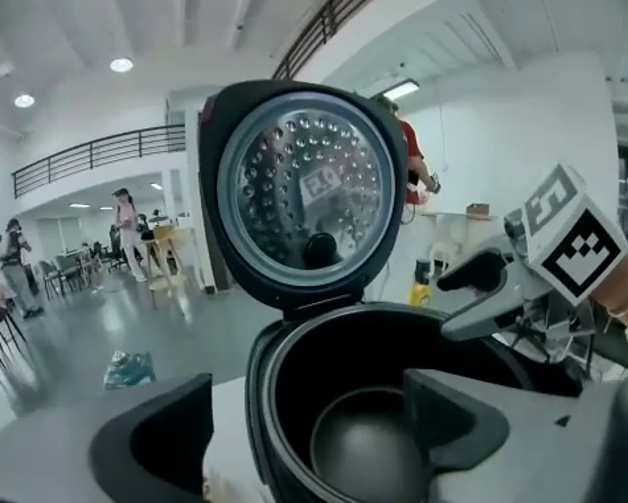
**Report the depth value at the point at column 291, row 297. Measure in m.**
0.249

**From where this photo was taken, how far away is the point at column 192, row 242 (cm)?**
199.2

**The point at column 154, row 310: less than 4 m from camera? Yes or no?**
yes

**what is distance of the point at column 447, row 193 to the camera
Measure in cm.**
228.5

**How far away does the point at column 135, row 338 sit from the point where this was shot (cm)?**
132.0

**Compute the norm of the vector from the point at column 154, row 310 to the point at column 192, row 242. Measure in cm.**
85.9

